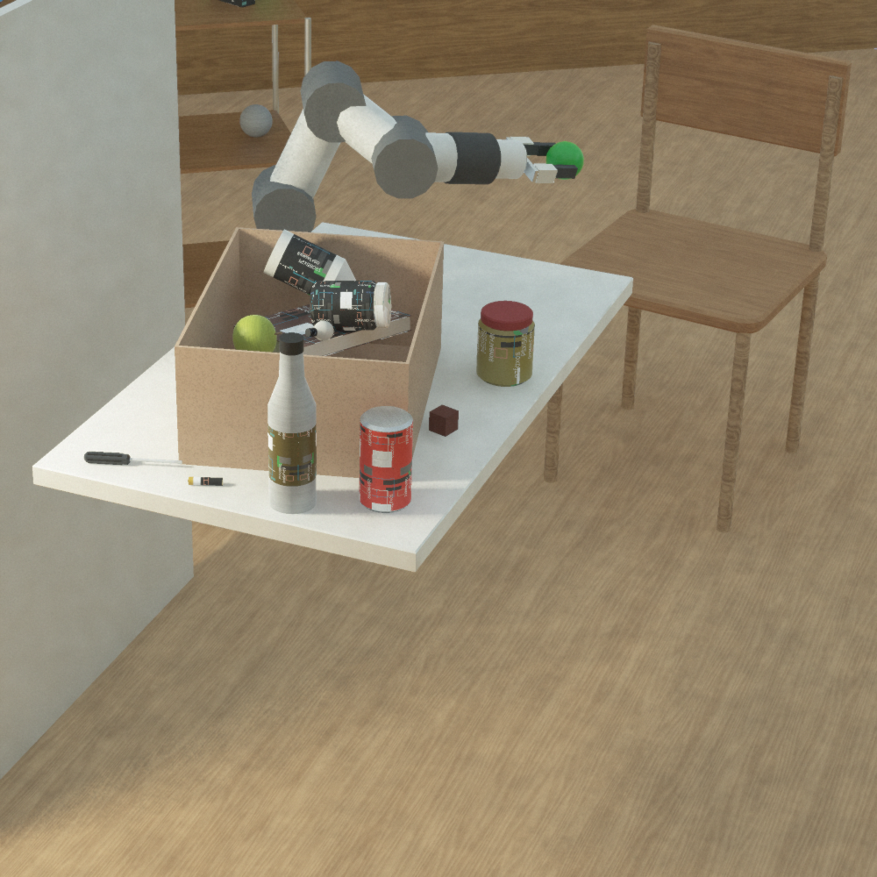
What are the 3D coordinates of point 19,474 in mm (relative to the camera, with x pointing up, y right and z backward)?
(-56, -647, -3268)

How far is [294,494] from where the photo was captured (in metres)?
2.644

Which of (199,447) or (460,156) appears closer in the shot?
(199,447)

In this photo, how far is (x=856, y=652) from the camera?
379.2cm

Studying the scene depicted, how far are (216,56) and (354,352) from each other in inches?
136.09

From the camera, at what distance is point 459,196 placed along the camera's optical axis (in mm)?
5686

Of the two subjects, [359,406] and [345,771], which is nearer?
[359,406]

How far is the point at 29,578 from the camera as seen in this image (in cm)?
336.2

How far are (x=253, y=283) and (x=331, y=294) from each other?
0.274 metres

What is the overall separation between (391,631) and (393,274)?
96.9 centimetres

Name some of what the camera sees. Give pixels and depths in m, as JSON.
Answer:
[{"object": "jar", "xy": [351, 304], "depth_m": 2.822}, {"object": "screwdriver", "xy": [118, 459], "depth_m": 2.749}]

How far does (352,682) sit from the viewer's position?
3.667m

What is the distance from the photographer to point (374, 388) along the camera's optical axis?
268.0cm

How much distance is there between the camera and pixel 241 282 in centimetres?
307.0

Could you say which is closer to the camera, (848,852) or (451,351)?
(451,351)

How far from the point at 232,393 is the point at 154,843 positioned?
0.905m

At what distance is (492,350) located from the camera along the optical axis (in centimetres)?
295.9

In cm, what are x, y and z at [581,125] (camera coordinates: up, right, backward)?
(91.7, 42.0, -620.1)
